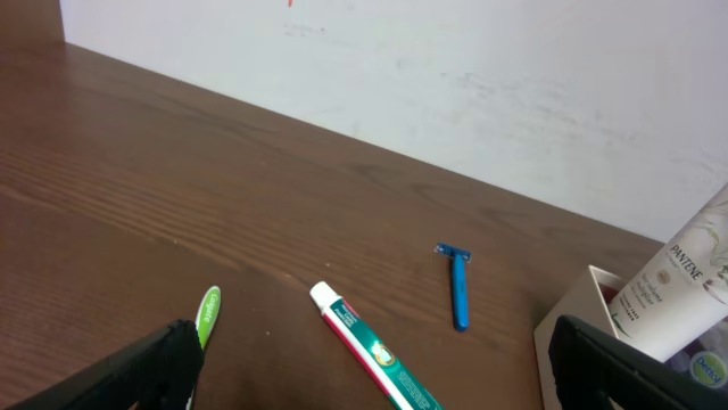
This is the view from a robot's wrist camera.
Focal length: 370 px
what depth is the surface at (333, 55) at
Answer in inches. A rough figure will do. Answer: approximately 22 in
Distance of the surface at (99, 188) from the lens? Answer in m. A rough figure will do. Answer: approximately 0.34 m
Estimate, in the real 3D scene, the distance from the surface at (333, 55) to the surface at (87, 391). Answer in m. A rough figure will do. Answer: approximately 0.56 m
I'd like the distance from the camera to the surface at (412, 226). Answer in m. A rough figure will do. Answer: approximately 0.45 m
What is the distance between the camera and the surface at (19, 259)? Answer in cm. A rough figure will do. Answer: approximately 26 cm
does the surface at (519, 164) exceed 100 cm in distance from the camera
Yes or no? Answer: no
